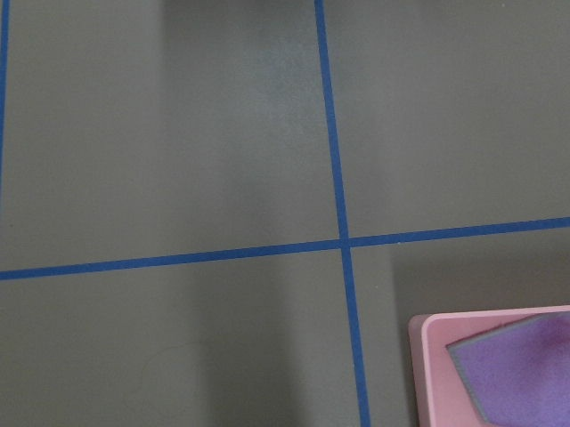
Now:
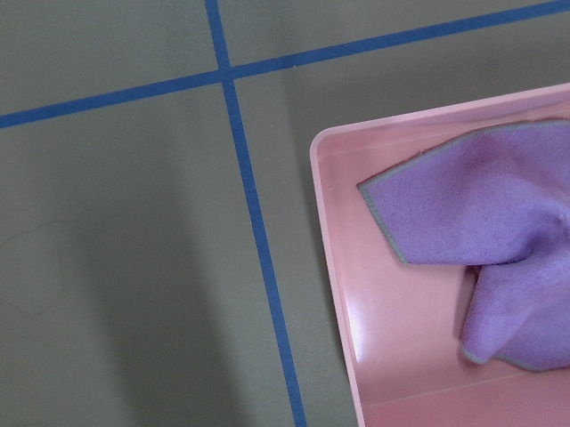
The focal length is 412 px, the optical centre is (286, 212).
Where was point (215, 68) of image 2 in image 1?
[337, 237]
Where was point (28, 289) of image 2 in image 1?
[165, 395]
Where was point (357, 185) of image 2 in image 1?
[446, 346]
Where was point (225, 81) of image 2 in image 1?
[343, 248]
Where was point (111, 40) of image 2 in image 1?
[263, 210]
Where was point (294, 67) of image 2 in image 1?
[399, 243]
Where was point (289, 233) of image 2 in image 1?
[385, 379]
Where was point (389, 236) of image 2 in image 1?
[473, 395]
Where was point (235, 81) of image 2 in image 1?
[351, 249]
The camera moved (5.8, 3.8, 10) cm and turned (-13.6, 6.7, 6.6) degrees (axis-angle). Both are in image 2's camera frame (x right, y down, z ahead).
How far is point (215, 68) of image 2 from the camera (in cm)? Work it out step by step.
Match in image 1: (337, 237)
Lens distortion: small
Without the rotation = (337, 237) rotated by (13.6, -6.7, -6.6) degrees = (286, 135)
Disparity in x = 286 - 215 = 71 px
Pixels from centre = 286 - 286 = 0 px
Depth = (focal length × move right - pixels from centre × move ahead) / disparity = (412 × 5.8 - 0 × 10) / 71 = (2389.6 - 0) / 71 = 2389.6 / 71 = 33.7 cm
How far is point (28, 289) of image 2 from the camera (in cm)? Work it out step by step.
Match in image 1: (165, 395)
Lens distortion: small
Without the rotation = (165, 395) rotated by (13.6, -6.7, -6.6) degrees = (138, 306)
Disparity in x = 138 - 28 = 110 px
Pixels from centre = 138 - 286 = -148 px
Depth = (focal length × move right - pixels from centre × move ahead) / disparity = (412 × 5.8 - (-148) × 10) / 110 = (2389.6 - (-1480)) / 110 = 3869.6 / 110 = 35.2 cm
